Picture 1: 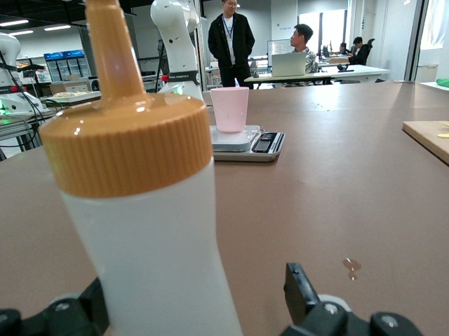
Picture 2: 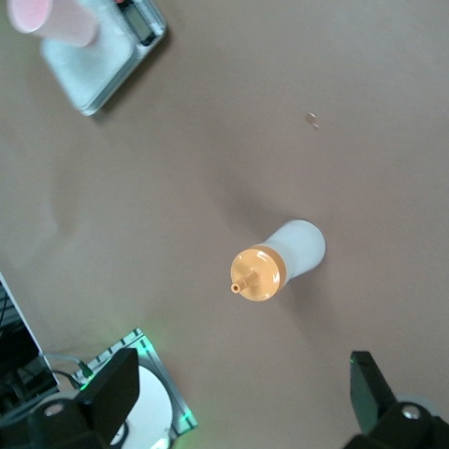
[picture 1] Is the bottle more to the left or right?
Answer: Left
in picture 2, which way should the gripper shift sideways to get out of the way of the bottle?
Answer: Left
